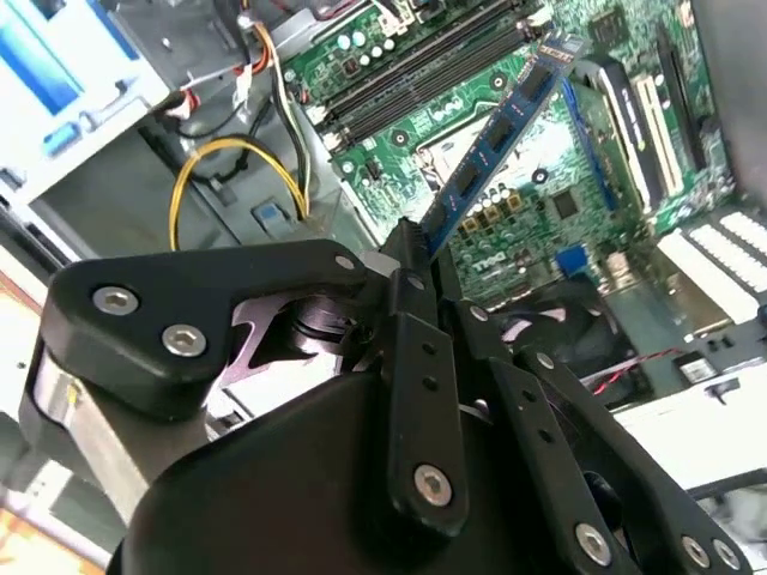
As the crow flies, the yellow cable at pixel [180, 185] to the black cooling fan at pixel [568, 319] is 10.2 in.
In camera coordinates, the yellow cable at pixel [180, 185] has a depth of 11.7 in.
